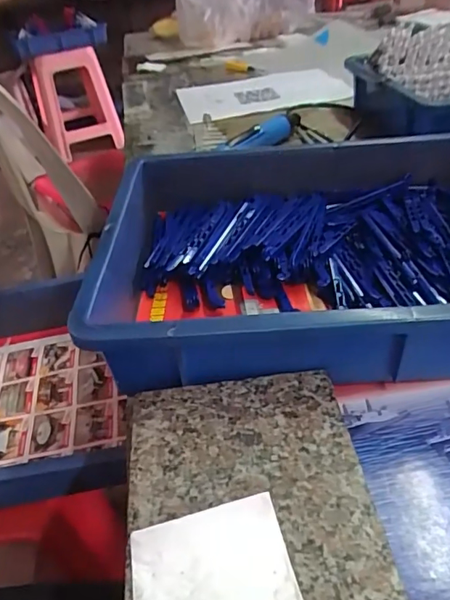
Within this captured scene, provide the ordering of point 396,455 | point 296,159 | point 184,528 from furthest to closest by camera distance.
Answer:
point 296,159, point 396,455, point 184,528

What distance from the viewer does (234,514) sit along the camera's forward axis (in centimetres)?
24.8

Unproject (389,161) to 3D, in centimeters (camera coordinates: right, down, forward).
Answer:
(17.4, -14.6, 52.7)

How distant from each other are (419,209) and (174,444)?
35.1cm

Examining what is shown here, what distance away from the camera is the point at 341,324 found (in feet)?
0.985

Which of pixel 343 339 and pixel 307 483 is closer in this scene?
pixel 307 483

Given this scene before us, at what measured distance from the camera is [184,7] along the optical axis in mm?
1346

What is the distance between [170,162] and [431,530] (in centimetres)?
41.2

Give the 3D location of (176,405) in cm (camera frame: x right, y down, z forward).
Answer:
(-3.2, 7.0, 32.3)

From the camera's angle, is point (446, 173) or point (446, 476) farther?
point (446, 173)

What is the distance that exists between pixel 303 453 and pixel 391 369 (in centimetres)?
9.7

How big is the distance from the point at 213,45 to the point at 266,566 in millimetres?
1420

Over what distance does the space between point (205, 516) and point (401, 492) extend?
0.398 ft

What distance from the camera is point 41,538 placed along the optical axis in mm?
547

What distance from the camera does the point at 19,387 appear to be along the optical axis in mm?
607

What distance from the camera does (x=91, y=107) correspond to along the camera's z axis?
267.3 centimetres

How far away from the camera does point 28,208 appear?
1111mm

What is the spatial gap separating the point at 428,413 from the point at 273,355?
115 millimetres

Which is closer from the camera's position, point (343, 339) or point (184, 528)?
point (184, 528)

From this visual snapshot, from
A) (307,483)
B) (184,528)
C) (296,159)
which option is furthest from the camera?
(296,159)

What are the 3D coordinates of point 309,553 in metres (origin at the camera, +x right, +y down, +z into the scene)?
(0.042, 0.127, 0.240)

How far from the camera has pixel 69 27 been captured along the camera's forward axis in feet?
7.240

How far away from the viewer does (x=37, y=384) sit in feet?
2.002
